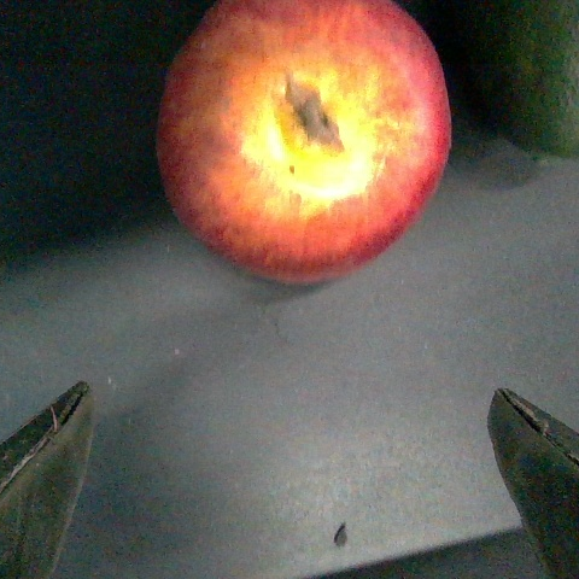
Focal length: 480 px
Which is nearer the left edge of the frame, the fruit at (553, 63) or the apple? The apple
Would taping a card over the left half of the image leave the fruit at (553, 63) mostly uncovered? Yes
